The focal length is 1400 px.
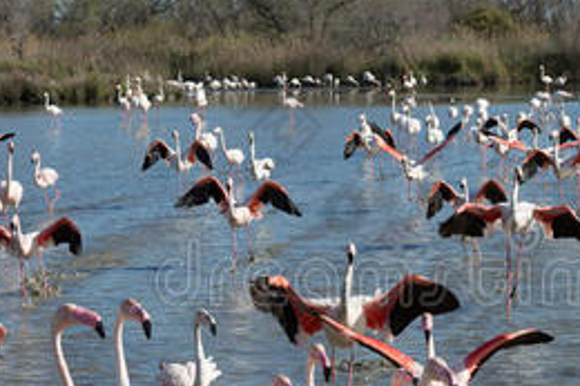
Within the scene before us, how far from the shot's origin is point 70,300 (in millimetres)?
11159

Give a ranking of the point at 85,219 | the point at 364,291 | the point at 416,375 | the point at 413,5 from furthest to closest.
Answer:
the point at 413,5 → the point at 85,219 → the point at 364,291 → the point at 416,375

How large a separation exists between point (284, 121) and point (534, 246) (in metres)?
17.8

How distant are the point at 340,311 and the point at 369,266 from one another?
449 cm

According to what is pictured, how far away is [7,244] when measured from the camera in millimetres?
11064

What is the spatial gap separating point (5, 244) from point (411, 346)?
11.7 feet

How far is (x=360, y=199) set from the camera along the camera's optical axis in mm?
17570

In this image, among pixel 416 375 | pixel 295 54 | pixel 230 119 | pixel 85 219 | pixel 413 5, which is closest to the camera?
pixel 416 375

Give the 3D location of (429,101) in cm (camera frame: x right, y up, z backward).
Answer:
(366, 241, -3672)

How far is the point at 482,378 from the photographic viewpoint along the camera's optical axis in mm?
8224

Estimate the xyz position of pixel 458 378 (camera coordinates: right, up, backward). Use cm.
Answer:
(74, -81, -608)

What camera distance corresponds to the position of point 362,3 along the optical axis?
177ft

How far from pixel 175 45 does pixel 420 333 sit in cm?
3806

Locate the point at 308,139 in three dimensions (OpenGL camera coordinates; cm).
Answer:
(37, 102, -2692)

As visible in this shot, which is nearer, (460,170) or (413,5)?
(460,170)

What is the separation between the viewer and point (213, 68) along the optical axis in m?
45.3

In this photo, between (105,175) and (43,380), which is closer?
(43,380)

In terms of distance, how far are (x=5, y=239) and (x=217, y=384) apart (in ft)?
11.0

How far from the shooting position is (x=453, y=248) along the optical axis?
13.5 meters

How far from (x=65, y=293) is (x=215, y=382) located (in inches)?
140

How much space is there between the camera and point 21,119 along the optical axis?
3253cm

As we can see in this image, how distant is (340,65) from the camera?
144 ft

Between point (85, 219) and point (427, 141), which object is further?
point (427, 141)
